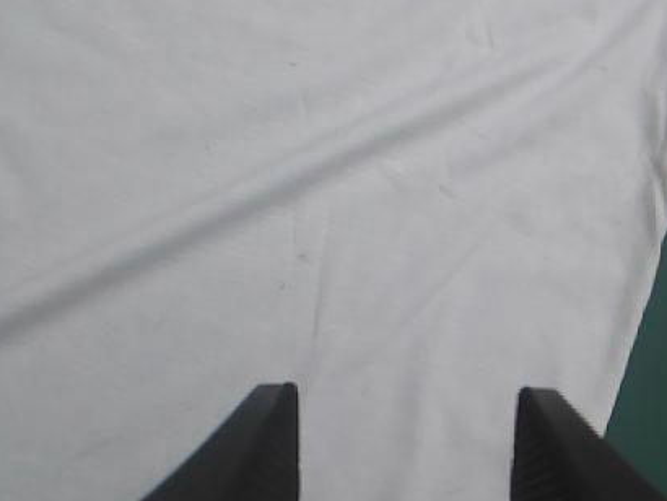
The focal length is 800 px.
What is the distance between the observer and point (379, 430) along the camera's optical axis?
33.6 centimetres

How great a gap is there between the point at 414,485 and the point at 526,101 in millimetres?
178

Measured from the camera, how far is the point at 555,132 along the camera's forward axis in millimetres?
365

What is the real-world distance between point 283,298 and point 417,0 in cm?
15.0

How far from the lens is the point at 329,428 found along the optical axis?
1.090ft

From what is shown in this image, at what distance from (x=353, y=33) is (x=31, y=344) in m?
0.187

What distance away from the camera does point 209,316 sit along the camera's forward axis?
1.097 ft

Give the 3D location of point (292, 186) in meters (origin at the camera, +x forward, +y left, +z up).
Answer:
(0.347, 0.018, 0.028)

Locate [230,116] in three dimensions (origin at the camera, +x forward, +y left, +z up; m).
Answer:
(0.349, 0.044, 0.058)

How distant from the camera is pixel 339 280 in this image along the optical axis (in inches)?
13.52

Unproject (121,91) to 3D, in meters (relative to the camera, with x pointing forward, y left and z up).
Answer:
(0.345, 0.088, 0.067)

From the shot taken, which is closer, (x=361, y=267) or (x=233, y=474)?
(x=233, y=474)

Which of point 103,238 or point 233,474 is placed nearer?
point 233,474

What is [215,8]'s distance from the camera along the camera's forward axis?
35.5 cm

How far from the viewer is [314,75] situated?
0.356m

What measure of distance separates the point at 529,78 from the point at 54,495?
265 millimetres

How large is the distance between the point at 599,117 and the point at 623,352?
0.109m

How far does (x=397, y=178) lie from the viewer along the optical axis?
13.91 inches

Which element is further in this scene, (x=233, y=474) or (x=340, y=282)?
(x=340, y=282)

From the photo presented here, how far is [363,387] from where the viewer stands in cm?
33.8

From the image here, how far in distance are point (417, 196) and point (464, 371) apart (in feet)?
0.261
